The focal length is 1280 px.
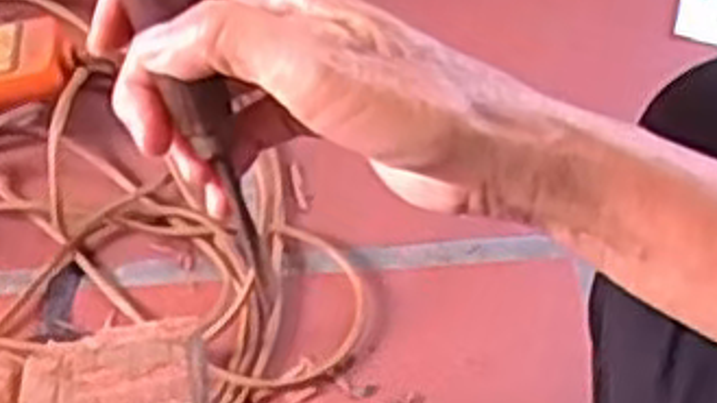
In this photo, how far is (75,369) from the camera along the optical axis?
0.484 meters

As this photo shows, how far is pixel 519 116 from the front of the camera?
37.7 centimetres

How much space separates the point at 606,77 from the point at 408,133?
651 millimetres

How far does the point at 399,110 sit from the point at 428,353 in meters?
0.465

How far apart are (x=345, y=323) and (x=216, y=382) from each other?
0.306ft

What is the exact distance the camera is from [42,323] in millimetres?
816

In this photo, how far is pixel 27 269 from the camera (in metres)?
0.838

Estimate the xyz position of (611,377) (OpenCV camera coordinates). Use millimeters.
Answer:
(97, 68, 487)

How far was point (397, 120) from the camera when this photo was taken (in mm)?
366

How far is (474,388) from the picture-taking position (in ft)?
2.640

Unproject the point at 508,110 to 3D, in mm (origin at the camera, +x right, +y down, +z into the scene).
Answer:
(45, -27, 377)

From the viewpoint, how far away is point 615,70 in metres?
0.990

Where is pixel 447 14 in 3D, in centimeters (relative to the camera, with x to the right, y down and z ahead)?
(7.0, -14.6, 100.0)

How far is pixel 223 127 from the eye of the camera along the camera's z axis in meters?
0.408

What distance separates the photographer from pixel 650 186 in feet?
1.270

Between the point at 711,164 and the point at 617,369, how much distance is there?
112mm
